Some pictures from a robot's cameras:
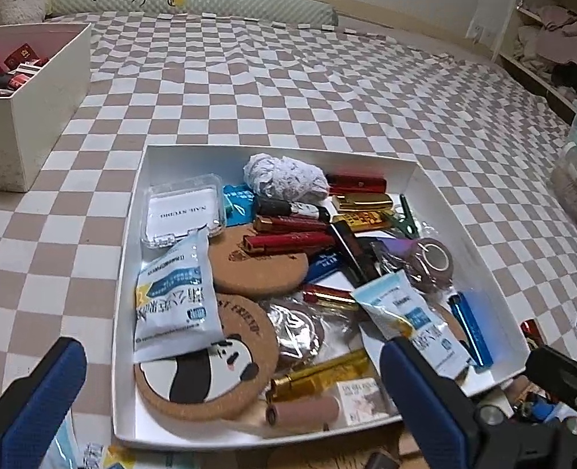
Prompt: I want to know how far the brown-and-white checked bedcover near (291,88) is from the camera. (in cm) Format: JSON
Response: {"answer_cm": 57.6}

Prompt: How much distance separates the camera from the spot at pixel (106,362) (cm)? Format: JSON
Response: {"answer_cm": 20.8}

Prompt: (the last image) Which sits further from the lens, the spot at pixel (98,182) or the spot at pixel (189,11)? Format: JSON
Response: {"answer": "spot at pixel (189,11)"}

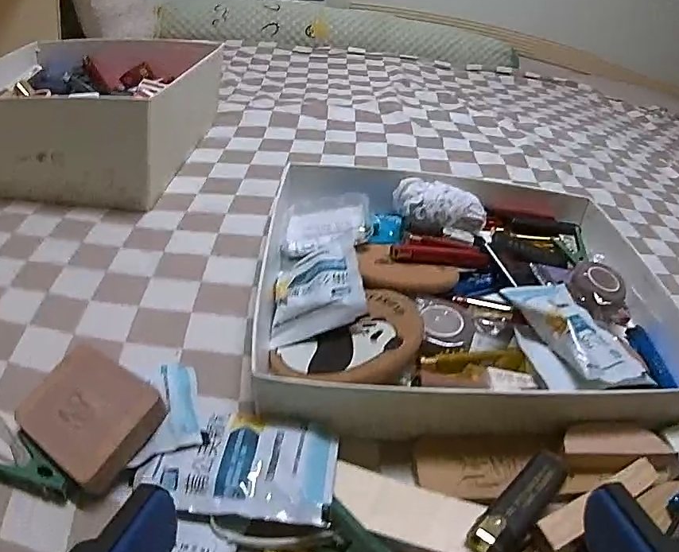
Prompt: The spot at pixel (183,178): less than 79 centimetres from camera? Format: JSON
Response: {"answer": true}

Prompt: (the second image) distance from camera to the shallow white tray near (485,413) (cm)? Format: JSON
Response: {"answer_cm": 24.4}

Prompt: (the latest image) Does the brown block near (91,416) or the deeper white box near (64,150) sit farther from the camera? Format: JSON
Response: {"answer": "deeper white box"}

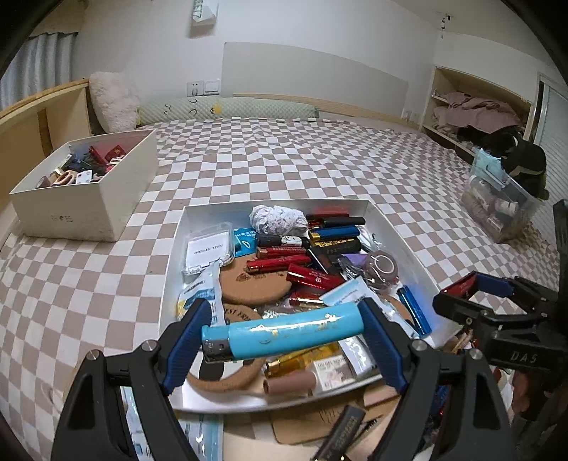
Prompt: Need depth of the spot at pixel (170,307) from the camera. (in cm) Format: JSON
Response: {"answer_cm": 20.0}

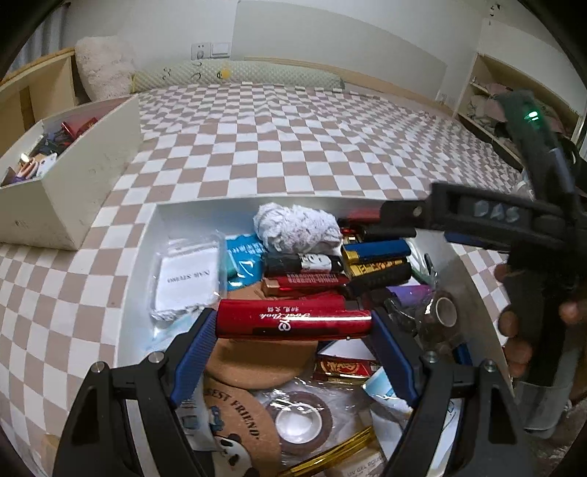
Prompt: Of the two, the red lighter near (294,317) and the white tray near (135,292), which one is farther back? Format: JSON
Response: {"answer": "white tray"}

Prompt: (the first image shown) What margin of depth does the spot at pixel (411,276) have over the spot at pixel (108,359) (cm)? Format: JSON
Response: {"answer_cm": 8.8}

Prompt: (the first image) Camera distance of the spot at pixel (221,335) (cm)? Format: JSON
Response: {"answer_cm": 20.3}

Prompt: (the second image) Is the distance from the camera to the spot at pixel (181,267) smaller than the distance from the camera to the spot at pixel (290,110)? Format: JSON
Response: {"answer": true}

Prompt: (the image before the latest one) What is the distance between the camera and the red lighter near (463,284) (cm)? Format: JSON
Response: {"answer_cm": 14.3}

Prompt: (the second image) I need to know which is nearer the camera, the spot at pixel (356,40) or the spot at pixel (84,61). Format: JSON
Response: {"answer": "spot at pixel (84,61)"}

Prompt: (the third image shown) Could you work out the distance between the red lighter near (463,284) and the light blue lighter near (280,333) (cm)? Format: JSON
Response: {"answer_cm": 17.0}

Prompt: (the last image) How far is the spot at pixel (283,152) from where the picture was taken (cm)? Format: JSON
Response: {"answer_cm": 35.8}

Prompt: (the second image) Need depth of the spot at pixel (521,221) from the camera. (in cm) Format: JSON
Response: {"answer_cm": 45.5}

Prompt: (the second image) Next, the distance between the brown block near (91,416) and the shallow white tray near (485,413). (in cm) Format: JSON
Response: {"answer_cm": 20.6}

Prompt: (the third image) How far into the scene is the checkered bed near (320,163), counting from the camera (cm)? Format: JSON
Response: {"answer_cm": 56.4}

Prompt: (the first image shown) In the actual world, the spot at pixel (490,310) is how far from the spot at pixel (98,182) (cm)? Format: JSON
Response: {"answer_cm": 41.7}

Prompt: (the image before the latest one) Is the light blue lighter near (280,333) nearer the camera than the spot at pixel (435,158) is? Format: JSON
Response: {"answer": true}

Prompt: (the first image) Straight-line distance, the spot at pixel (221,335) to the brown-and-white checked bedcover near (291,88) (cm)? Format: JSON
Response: {"answer_cm": 48.9}

